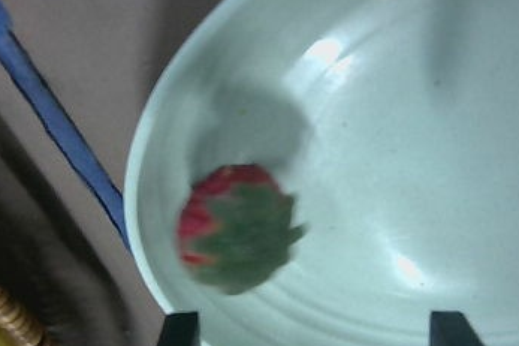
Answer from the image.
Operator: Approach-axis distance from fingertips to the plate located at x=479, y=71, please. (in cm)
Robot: 1.8
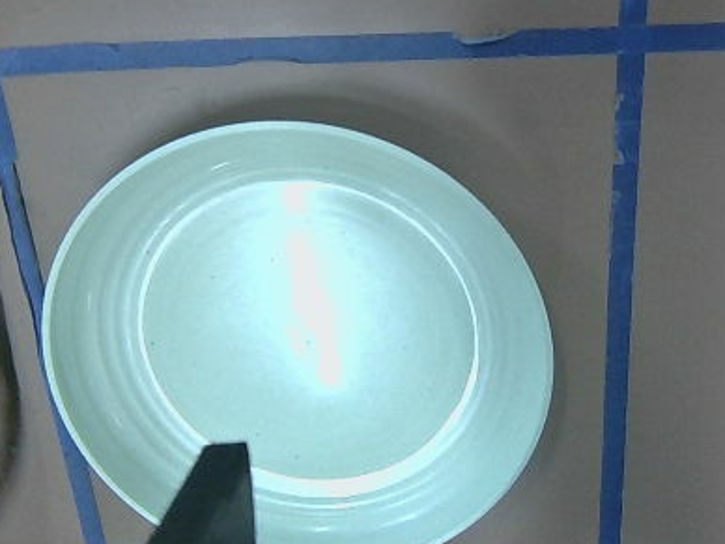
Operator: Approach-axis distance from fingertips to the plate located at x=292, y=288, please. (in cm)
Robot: 18.5
